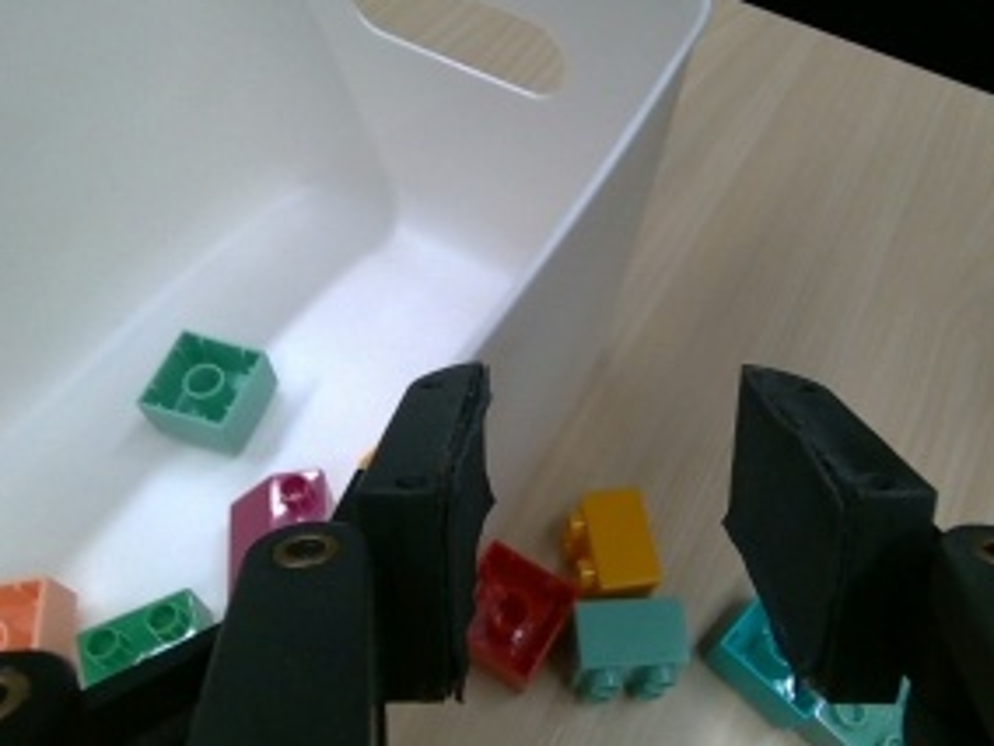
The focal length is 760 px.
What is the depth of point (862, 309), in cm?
33.6
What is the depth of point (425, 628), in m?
0.082
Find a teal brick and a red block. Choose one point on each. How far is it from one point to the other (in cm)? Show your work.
Teal brick: pixel (211, 387), depth: about 26.1 cm
Red block: pixel (526, 597), depth: about 23.3 cm
Gap in the image plane: about 12.7 cm
Depth gap = 26.1 - 23.3 = 2.8 cm
Distance = sqrt(gap in the image plane^2 + depth gap^2) = sqrt(12.7^2 + 2.8^2) = 13.0 cm
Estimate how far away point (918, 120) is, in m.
0.418
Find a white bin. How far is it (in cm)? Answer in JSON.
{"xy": [134, 155], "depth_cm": 26.3}
